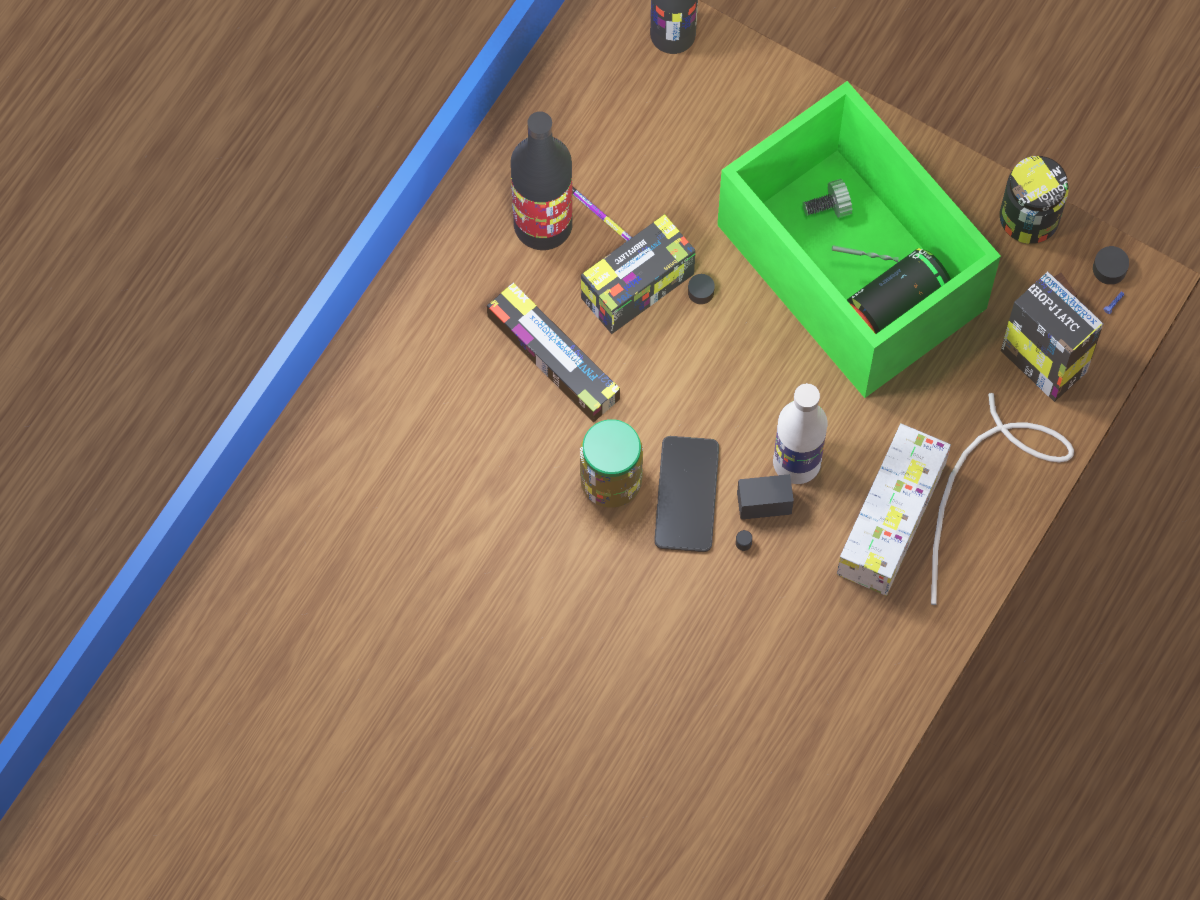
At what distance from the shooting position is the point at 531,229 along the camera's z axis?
464.9 cm

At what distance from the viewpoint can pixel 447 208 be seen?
4.72 metres

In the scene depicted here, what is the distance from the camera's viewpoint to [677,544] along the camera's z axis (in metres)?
4.56

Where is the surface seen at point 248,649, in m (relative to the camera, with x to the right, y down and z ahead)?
(-0.432, 0.245, 4.521)

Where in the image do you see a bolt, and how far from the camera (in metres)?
[831, 201], 4.694 metres

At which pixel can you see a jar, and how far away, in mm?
(1034, 199), 4607 mm

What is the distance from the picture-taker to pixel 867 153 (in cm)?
466.1

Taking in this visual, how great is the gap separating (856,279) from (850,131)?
188 mm

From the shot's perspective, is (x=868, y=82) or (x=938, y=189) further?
(x=868, y=82)

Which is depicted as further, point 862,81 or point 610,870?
point 862,81

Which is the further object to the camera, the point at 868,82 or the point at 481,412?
the point at 868,82

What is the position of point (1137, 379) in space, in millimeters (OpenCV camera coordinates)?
(679, -89, 4645)

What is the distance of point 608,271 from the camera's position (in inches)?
181.45

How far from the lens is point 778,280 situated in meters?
4.64

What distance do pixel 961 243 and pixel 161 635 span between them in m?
1.10

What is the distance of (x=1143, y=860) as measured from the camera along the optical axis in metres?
5.13

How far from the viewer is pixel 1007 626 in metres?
5.25

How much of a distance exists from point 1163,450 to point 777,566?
3.259ft

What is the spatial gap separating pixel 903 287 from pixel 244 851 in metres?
1.07
